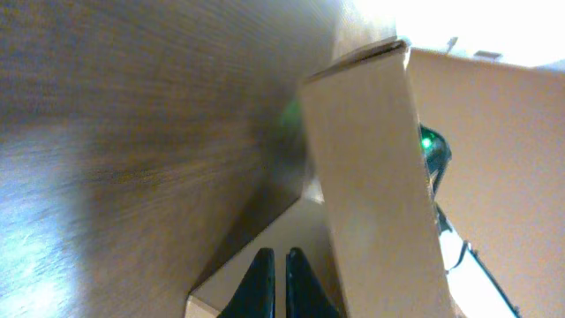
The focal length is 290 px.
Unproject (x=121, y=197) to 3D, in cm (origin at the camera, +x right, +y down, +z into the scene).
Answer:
(-5.4, 1.3, 9.5)

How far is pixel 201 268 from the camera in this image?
16.0cm

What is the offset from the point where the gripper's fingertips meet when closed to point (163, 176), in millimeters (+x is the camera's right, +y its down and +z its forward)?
(-45, -27, 15)

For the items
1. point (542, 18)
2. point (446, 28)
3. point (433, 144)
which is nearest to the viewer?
point (433, 144)

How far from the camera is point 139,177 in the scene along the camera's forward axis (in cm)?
10.0

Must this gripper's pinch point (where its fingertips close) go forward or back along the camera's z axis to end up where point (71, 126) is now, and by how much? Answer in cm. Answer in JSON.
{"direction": "back", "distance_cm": 2.1}

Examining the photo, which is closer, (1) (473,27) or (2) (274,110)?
(2) (274,110)

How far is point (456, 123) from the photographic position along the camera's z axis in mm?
834

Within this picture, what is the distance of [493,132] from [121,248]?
0.96 meters

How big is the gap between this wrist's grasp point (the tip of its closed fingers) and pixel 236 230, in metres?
0.10

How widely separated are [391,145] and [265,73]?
0.08 metres

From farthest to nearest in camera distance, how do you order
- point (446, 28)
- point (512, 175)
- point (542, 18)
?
point (512, 175) > point (446, 28) > point (542, 18)

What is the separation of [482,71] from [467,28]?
0.25 metres

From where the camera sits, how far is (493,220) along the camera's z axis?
0.81 m

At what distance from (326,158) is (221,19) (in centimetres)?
6.9

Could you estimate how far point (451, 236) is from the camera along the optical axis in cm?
42.4

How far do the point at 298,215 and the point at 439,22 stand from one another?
0.60 m

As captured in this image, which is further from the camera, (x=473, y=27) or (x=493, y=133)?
(x=493, y=133)

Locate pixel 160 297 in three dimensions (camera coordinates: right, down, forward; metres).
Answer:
(-0.057, 0.064, 0.132)

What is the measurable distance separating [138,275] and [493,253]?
994mm

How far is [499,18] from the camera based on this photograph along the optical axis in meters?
0.53

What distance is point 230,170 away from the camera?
0.514 ft

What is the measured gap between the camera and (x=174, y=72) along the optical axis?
10.0 centimetres

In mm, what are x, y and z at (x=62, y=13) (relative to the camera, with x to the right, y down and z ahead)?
(-50, -33, 65)

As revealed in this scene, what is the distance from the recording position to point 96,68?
0.07m

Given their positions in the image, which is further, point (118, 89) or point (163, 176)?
point (163, 176)

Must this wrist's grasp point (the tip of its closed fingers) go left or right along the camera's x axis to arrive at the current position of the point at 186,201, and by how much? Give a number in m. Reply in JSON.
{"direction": "left", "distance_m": 0.043}
